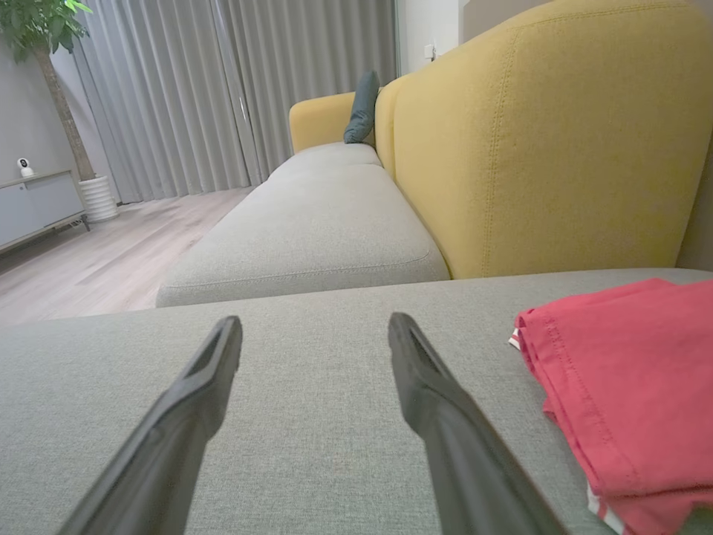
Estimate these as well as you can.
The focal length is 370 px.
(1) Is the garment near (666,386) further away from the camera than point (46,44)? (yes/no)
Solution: no
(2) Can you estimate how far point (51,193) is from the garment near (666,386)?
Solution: 339 centimetres
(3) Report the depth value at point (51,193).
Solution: 248 centimetres
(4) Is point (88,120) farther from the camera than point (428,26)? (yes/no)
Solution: yes
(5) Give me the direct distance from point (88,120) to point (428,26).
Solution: 327 centimetres
